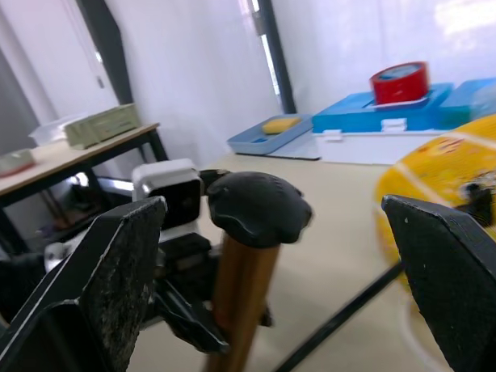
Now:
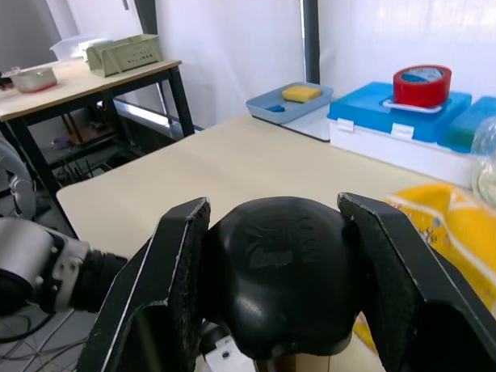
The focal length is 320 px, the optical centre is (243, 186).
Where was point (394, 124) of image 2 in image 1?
[383, 121]
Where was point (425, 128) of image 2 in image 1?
[416, 118]
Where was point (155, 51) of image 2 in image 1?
[132, 118]
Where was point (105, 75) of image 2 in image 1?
[84, 147]
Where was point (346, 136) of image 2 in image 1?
[337, 146]
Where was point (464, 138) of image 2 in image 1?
[459, 117]
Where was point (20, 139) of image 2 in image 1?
out of view
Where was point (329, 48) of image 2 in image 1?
[300, 81]
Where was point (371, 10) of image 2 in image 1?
[332, 37]
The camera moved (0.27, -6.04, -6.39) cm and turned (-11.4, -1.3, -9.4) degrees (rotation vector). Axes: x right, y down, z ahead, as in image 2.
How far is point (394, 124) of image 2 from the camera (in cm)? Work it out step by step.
Same point in image 1: (383, 121)
Lens distortion: small
Corrected for the turn = (383, 121) rotated by (11.4, 1.3, 9.4) degrees = (415, 77)
Disparity in y = 77 − 124 = -47 px
Pixels from centre = 77 − 186 = -109 px
Depth = (focal length × move down − pixels from centre × move ahead) / disparity = (320 × (-6.04) − (-109) × (-6.39)) / (-47) = (-1932.8 − 696.51) / (-47) = -2629.31 / (-47) = 55.9 cm
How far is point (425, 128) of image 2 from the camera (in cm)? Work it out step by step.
Same point in image 1: (416, 118)
Lens distortion: small
Corrected for the turn = (416, 118) rotated by (11.4, 1.3, 9.4) degrees = (450, 79)
Disparity in y = 79 − 128 = -49 px
Pixels from centre = 79 − 186 = -107 px
Depth = (focal length × move down − pixels from centre × move ahead) / disparity = (320 × (-6.04) − (-107) × (-6.39)) / (-49) = (-1932.8 − 683.73) / (-49) = -2616.53 / (-49) = 53.4 cm
